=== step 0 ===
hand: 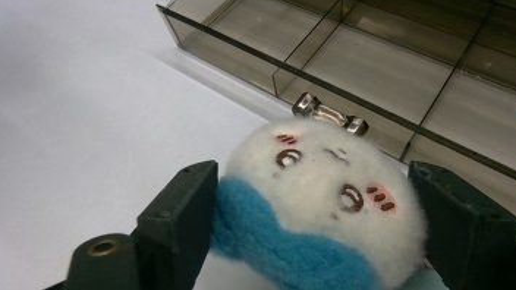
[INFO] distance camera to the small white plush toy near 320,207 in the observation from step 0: 0.070 m
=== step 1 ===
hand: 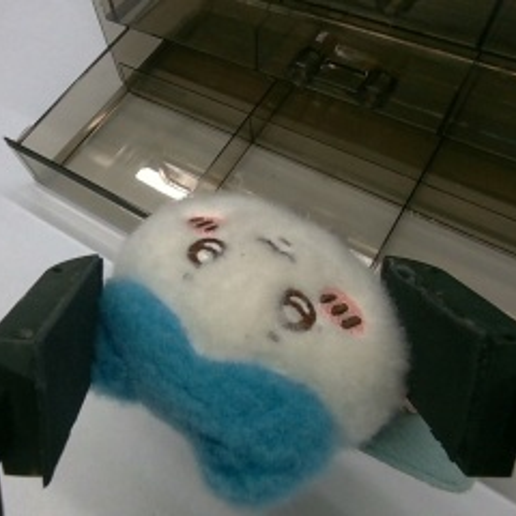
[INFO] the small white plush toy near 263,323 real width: 0.053 m
